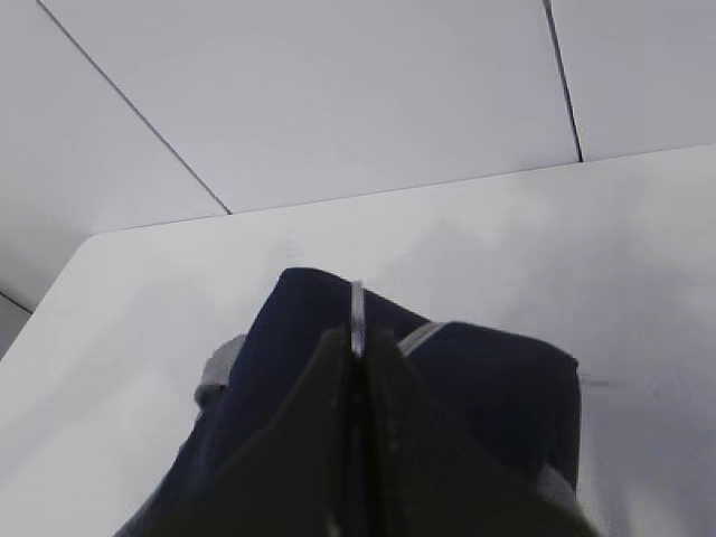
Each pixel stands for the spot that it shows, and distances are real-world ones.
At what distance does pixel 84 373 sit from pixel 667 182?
1.995 feet

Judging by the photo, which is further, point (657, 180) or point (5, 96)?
point (5, 96)

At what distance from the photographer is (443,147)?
53.5 cm

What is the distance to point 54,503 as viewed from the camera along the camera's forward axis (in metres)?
0.51

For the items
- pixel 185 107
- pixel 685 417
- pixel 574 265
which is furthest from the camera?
pixel 185 107

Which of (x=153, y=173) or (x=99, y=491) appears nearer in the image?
(x=99, y=491)

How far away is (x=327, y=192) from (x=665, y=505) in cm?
43.6

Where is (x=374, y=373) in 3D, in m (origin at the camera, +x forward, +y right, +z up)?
(0.095, 0.002, -0.022)

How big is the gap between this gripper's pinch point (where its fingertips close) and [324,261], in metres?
0.44

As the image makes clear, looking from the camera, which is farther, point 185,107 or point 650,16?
point 185,107

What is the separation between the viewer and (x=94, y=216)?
2.608ft

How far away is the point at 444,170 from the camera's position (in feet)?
1.83

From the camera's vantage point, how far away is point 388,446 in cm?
7.4

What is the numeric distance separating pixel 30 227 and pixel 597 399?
0.85 meters

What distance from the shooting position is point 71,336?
678mm

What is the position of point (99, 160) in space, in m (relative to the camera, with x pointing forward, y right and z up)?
(0.686, -0.325, 0.109)

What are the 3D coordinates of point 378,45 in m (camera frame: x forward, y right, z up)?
(0.469, 0.015, 0.172)

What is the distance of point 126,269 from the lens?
721 millimetres

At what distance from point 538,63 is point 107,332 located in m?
0.54

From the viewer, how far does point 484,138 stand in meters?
0.52

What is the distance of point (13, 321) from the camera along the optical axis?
3.799 ft

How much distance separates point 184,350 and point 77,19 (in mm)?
335

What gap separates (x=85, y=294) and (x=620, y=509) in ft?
2.17

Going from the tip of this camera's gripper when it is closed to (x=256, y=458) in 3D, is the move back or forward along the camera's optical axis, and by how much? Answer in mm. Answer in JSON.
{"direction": "back", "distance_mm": 49}

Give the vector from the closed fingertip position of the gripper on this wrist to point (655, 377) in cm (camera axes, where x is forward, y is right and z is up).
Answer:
(22.5, 18.5, -5.6)

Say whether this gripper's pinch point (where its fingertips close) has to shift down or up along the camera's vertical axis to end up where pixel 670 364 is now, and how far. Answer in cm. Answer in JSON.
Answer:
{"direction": "down", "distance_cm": 4.7}

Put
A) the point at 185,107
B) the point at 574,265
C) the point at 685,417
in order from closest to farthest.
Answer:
the point at 685,417 → the point at 574,265 → the point at 185,107
